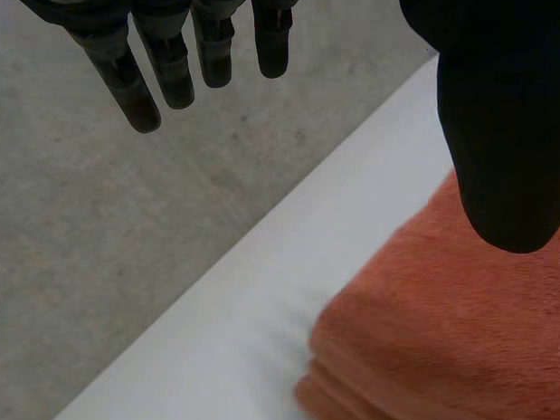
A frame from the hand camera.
* **the spot at 212,286 depth (from camera) (millimetres):** 556
* **shallower of the spot at 1,252 and the spot at 278,413:** spot at 278,413
* **farther one between the spot at 202,349 and the spot at 159,133:** spot at 159,133
